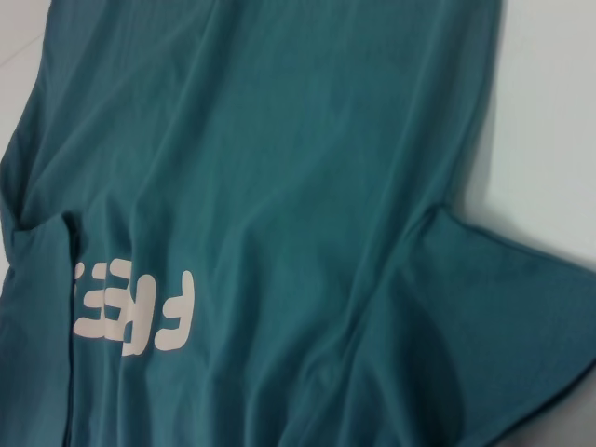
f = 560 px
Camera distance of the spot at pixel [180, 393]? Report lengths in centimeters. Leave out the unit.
32.3
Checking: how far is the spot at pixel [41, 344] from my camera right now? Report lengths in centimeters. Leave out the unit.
44.7
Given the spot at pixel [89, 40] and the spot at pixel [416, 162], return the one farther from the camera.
spot at pixel [89, 40]
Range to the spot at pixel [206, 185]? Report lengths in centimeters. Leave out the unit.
34.5
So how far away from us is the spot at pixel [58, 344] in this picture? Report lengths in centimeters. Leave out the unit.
42.9
